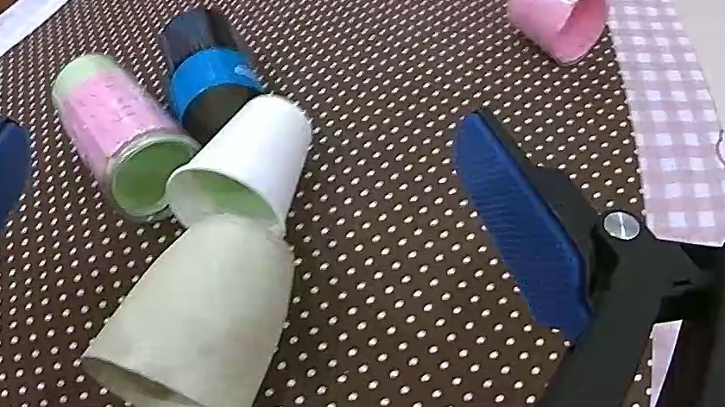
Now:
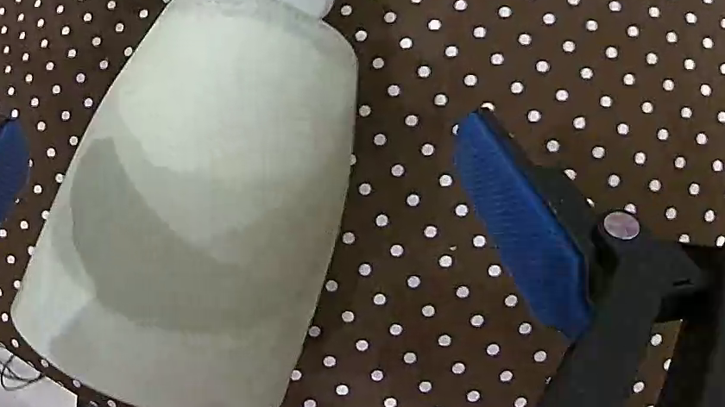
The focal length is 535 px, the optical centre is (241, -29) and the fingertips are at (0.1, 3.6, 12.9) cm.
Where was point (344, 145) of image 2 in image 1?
[283, 311]
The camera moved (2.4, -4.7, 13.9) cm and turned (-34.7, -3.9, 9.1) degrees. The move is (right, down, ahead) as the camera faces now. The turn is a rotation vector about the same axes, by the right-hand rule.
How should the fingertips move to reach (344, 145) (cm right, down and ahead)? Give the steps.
Same point in image 1: (283, 311)
Lens distortion: too large to triangulate
Depth ~ 13.4 cm
Right of the camera ~ 2.7 cm
Down from the camera ~ 4.6 cm
From the fingertips = (right, down, depth) - fingertips = (2.7, 4.6, 13.4) - (0.1, 3.6, 12.9) = (2.6, 1.0, 0.5) cm
Is that point where the fingertips would close? maybe
